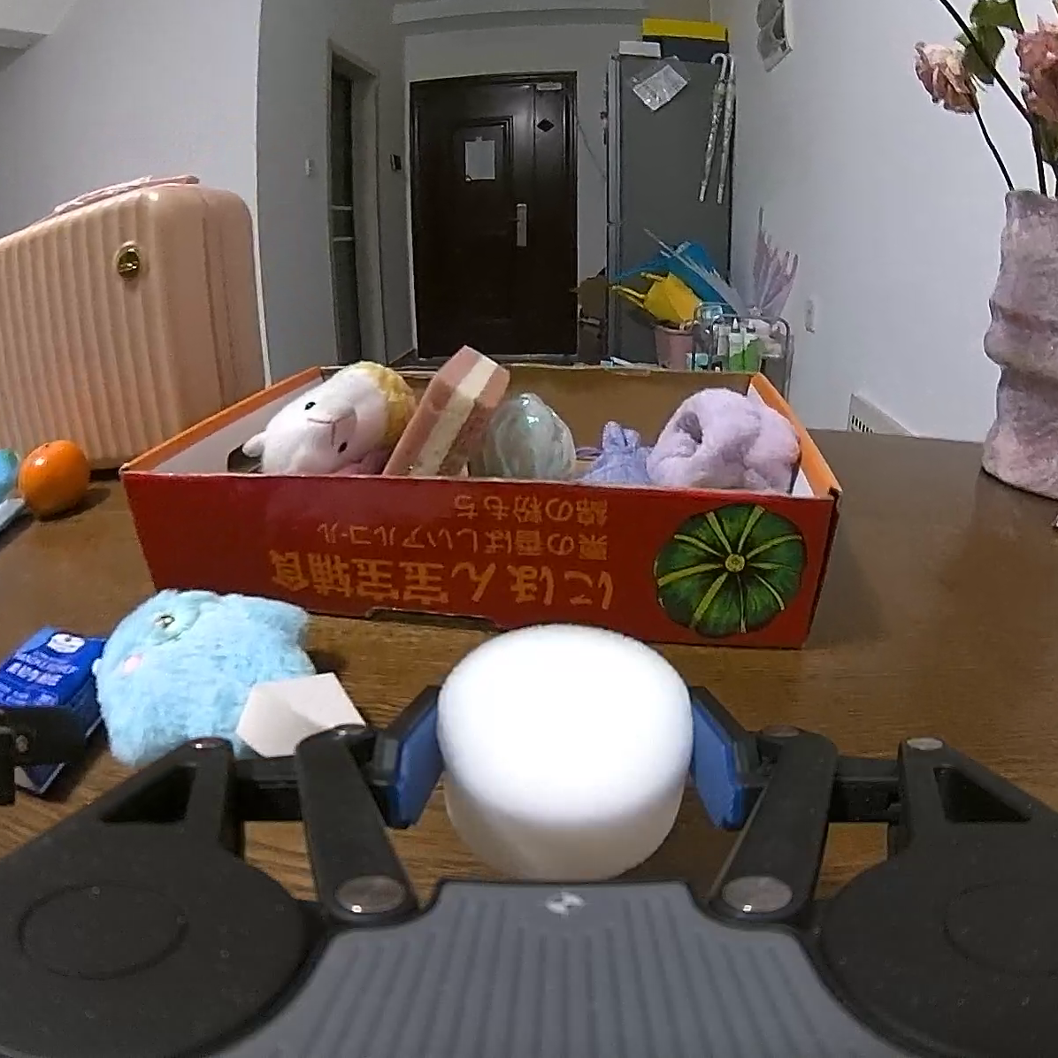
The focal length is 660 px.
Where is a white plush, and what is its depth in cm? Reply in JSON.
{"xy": [327, 430], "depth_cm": 30.2}
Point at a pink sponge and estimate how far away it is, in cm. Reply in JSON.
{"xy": [447, 417], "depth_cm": 29.1}
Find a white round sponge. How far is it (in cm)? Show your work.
Position in the image: (566, 740)
Edges: (441, 753), (692, 753)
Apparent size = 692 - 441 = 251 px
True size ~ 4.7 cm
Depth = focal length * true size / apparent size = 660 * 4.7 / 251 = 12.4 cm
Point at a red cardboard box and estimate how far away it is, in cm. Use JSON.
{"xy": [478, 568], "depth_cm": 26.4}
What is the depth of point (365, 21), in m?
2.899
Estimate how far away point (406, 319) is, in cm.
448.2
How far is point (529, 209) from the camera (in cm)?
421.6
